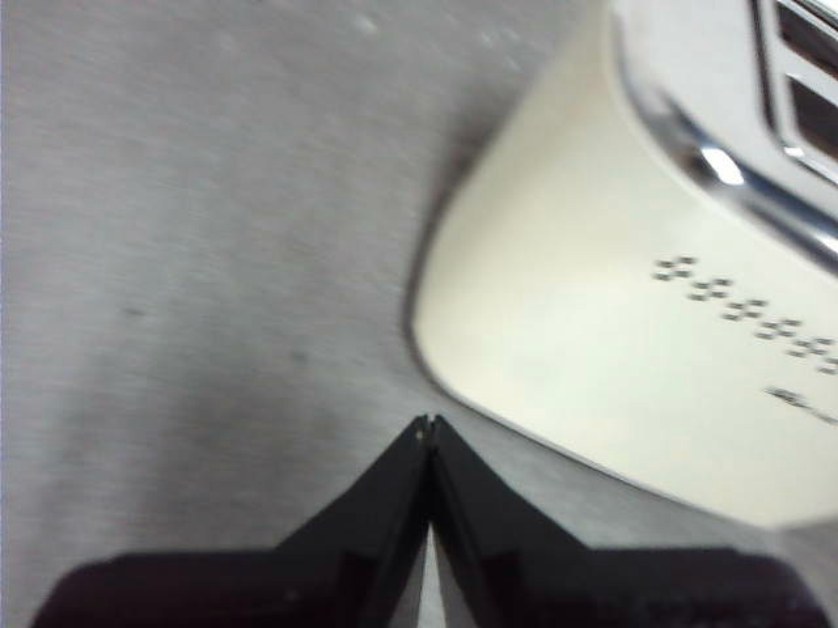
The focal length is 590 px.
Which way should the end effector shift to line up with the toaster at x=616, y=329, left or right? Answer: right
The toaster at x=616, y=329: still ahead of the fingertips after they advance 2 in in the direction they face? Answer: Yes
